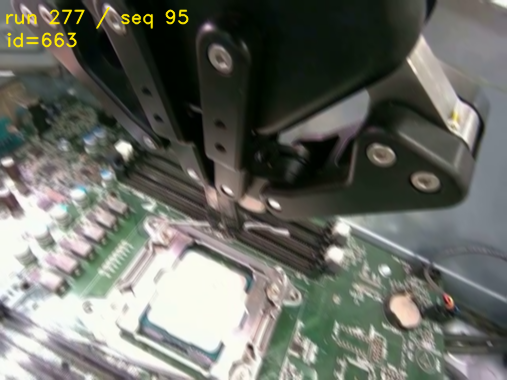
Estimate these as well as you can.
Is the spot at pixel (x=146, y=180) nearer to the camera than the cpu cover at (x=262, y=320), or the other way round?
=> the cpu cover at (x=262, y=320)
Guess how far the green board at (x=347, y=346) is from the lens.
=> about 174 mm
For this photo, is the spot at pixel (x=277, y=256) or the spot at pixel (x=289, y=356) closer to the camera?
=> the spot at pixel (x=289, y=356)
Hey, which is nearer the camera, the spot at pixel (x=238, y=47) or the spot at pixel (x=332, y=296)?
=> the spot at pixel (x=238, y=47)
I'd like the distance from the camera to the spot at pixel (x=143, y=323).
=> about 151 mm
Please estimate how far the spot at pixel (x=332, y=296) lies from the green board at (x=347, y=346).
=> about 29 mm
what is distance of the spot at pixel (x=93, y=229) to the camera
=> about 171 mm
